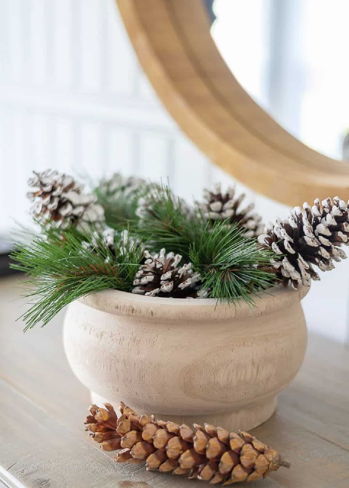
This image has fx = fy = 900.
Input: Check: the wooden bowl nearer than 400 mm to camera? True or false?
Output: False
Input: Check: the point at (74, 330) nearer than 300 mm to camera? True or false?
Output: False
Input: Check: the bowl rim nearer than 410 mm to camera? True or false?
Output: False
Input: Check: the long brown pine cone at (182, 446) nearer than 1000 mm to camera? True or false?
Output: True
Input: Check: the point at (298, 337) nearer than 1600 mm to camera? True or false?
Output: True
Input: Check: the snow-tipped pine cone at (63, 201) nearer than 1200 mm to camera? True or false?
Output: True
